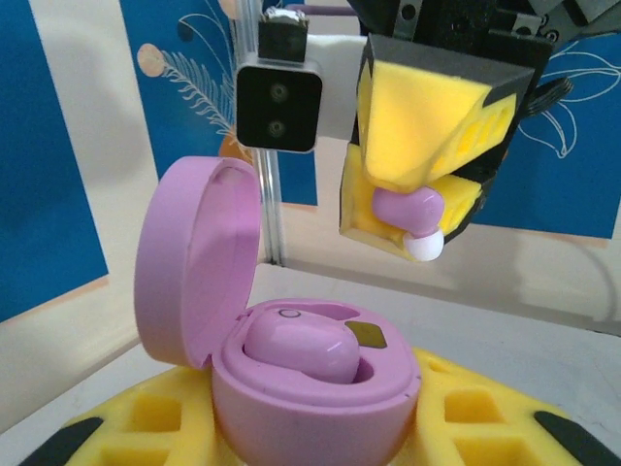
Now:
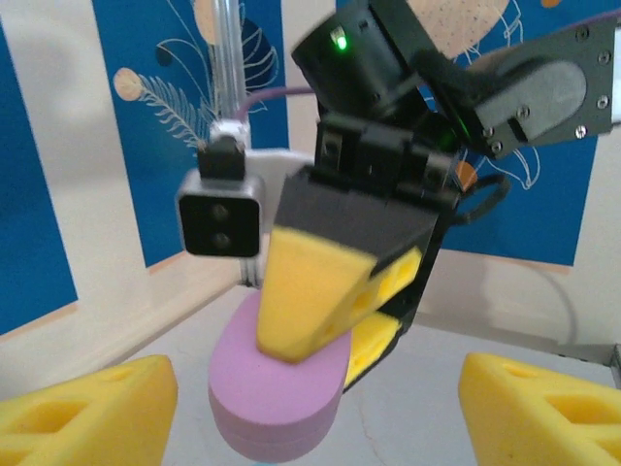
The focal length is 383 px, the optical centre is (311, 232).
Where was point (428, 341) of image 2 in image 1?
[456, 316]
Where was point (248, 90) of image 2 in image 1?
hidden
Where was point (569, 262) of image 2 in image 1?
[607, 235]
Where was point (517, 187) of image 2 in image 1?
[552, 156]
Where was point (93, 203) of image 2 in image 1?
[121, 179]
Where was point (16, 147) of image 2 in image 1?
[46, 123]
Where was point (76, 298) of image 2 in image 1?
[107, 272]
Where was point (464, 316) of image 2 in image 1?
[493, 293]
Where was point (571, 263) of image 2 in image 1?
[609, 236]
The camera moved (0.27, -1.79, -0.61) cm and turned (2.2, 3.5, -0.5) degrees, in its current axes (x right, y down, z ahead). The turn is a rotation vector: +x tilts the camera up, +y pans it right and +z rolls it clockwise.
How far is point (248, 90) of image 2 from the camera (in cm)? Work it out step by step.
Same point in image 1: hidden, so can't triangulate
Depth by eye ≈ 80.3 cm
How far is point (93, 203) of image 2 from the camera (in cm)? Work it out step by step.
Same point in image 1: (121, 179)
Lens distortion: small
Without the rotation = (121, 179) rotated by (-2.2, -3.5, 0.5) degrees = (92, 191)
Disparity in y = 191 − 203 = -12 px
Pixels from centre = 191 − 232 = -41 px
Depth = (focal length × move down − pixels from centre × move ahead) / disparity = (383 × (-1.79) − (-41) × (-0.61)) / (-12) = (-685.57 − 25.01) / (-12) = -710.58 / (-12) = 59.2 cm
